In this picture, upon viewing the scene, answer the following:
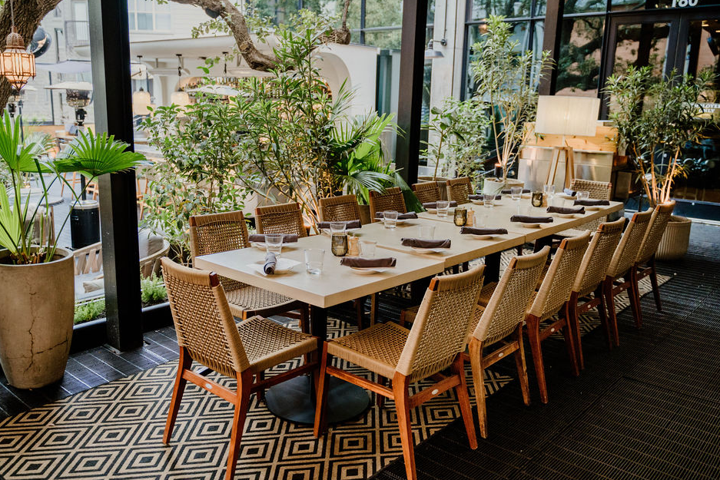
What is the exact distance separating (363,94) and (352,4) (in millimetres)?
2076

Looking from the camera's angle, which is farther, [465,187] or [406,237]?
[465,187]

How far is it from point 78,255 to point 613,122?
6094mm

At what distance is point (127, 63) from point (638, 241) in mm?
3631

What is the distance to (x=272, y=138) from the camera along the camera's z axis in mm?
4723

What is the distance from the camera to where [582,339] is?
14.3 ft

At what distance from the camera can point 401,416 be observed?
99.4 inches

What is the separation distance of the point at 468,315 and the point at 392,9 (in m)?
9.58

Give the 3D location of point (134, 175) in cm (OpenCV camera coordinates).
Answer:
(-142, -41, 378)

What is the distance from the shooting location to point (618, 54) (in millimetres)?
9527

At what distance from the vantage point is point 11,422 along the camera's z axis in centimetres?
301

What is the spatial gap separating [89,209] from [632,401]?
5.91m

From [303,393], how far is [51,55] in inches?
603

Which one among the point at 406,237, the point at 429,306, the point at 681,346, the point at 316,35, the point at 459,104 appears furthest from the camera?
the point at 459,104

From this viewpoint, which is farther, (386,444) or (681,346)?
(681,346)

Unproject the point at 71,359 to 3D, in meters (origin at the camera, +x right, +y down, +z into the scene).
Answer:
(-1.79, 0.74, 3.73)

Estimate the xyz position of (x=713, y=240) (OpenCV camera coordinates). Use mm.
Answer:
(4541, 9, 7871)

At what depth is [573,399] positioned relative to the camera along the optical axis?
3.43 metres

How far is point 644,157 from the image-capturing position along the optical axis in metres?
8.38

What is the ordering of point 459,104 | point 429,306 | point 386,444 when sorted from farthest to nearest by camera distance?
point 459,104 → point 386,444 → point 429,306

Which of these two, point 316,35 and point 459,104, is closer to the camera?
point 316,35

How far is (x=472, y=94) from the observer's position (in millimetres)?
11048

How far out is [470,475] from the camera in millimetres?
2663
